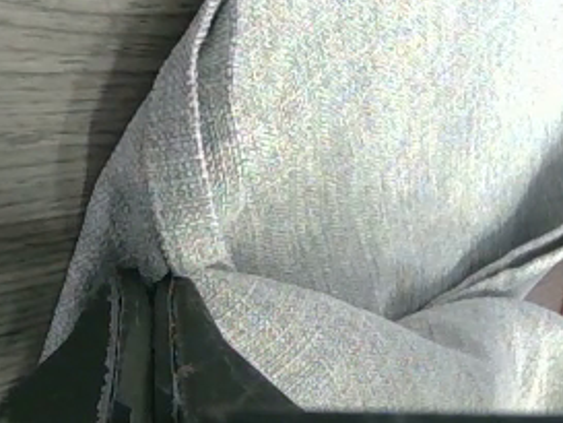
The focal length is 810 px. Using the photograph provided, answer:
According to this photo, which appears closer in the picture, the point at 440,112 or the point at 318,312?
the point at 318,312

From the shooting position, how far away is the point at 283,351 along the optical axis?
0.169 m

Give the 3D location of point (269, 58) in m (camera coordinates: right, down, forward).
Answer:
(-0.003, -0.030, 0.158)

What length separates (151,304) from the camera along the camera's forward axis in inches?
4.72

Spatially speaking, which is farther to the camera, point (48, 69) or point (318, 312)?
point (318, 312)

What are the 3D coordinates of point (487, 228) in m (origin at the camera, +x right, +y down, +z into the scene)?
(0.064, 0.005, 0.267)

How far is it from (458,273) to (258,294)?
0.113 m

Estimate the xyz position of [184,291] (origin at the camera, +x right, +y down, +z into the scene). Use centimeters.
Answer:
(-1.5, 1.2, 12.5)

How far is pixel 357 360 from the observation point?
0.614 ft

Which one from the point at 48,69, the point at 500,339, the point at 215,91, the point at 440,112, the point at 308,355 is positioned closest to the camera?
the point at 48,69

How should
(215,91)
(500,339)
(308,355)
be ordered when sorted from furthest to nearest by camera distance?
(500,339) > (308,355) > (215,91)

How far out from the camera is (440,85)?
0.215 m

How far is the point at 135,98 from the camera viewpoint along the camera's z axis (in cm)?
14.0

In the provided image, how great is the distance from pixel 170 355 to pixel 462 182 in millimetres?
162

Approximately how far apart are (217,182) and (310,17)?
3.9 cm

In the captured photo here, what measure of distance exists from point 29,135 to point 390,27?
96 mm

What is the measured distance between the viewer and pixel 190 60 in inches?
5.49

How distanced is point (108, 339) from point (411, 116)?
0.126m

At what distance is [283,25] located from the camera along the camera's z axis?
0.159 meters

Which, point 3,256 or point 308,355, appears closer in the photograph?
point 3,256

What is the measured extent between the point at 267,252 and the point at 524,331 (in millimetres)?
132

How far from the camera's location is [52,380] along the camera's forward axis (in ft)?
0.291

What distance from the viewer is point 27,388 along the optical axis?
0.087 meters
